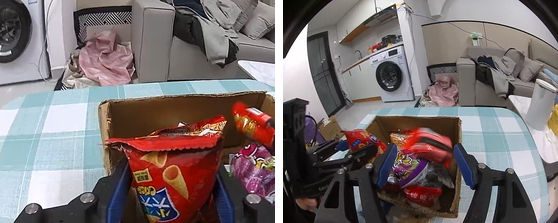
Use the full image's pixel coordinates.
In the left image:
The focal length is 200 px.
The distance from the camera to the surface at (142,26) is 1.424 metres.
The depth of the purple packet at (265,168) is 0.142 metres.
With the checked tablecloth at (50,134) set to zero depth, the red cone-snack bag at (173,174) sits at -0.265 metres.
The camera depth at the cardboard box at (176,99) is 0.231 metres.
